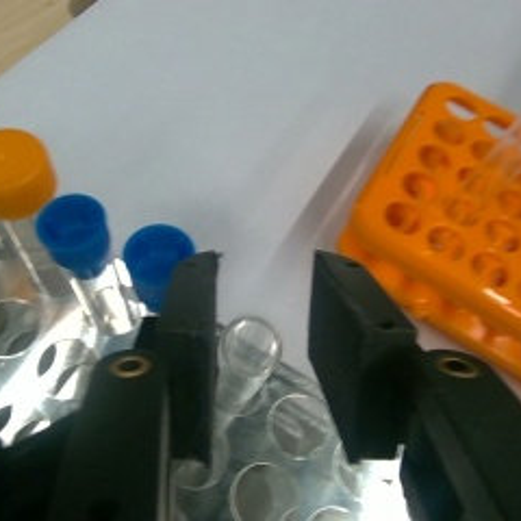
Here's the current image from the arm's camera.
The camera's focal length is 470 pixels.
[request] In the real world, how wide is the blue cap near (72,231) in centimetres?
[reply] 1.5 cm
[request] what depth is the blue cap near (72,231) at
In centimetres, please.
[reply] 11.0 cm
